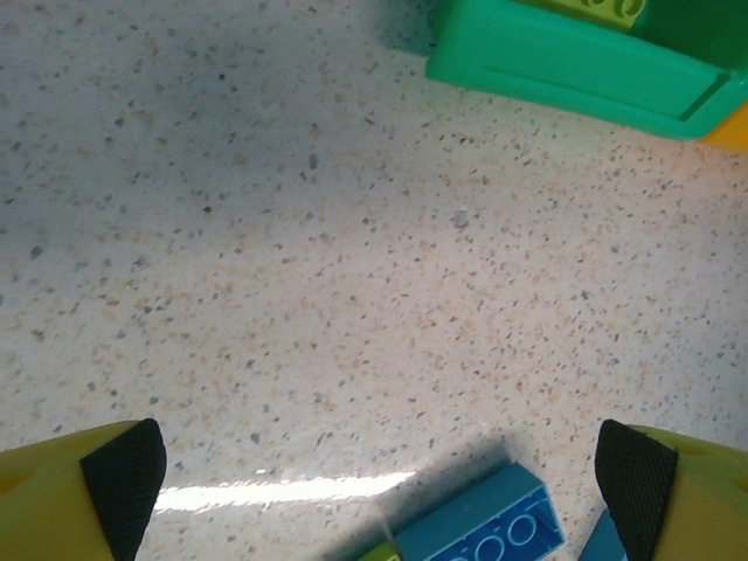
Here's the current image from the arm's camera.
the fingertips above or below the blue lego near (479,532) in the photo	Above
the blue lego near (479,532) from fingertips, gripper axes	Right 4.0 cm, down 10.0 cm, forward 4.9 cm
